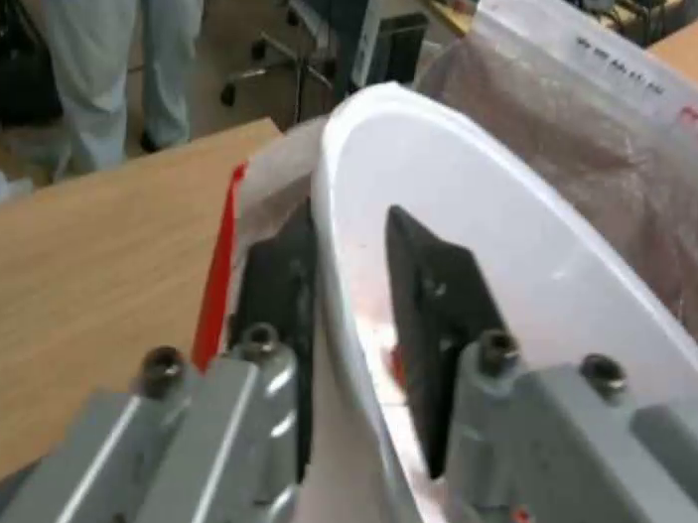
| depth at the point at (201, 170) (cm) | 62.9 |
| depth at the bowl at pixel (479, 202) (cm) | 22.3 |
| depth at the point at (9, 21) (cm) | 166.3 |
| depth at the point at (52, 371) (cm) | 43.1 |
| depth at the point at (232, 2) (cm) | 253.0 |
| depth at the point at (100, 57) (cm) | 116.0 |
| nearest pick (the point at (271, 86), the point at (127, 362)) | point at (127, 362) |
